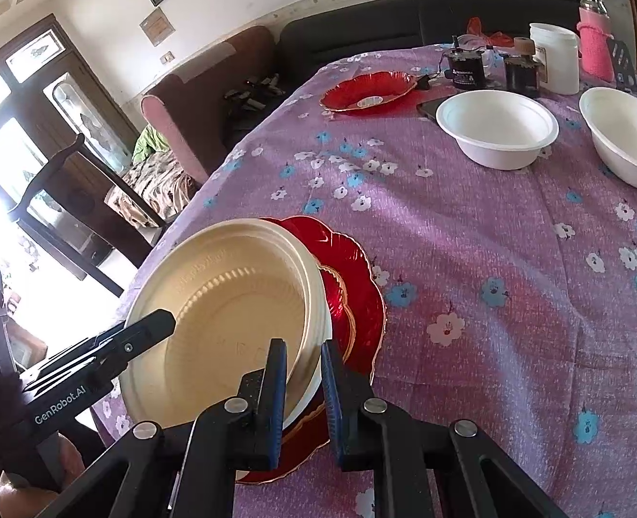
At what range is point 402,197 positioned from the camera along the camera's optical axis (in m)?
0.268

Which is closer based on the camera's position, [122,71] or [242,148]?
[242,148]

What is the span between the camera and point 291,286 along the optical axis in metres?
0.180

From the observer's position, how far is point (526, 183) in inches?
8.99

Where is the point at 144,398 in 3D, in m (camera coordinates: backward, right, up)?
(-0.150, -0.110, -0.089)

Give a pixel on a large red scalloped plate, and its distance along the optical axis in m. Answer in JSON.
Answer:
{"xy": [353, 285], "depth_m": 0.189}

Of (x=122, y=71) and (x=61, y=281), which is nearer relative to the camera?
(x=122, y=71)

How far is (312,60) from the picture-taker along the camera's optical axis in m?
1.412

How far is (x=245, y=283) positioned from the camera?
199mm

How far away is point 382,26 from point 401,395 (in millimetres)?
1619

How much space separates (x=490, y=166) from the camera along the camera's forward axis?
250 millimetres

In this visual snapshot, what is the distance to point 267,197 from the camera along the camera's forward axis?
1.172ft

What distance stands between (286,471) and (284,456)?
11 millimetres

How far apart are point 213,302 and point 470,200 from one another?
234 mm

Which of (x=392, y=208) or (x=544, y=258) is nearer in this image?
(x=544, y=258)

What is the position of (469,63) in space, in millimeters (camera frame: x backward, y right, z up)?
(-340, 236, 301)

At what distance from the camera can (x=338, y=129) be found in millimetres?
400

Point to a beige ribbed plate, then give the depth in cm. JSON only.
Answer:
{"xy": [217, 314], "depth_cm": 20.0}

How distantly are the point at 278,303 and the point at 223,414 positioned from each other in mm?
114
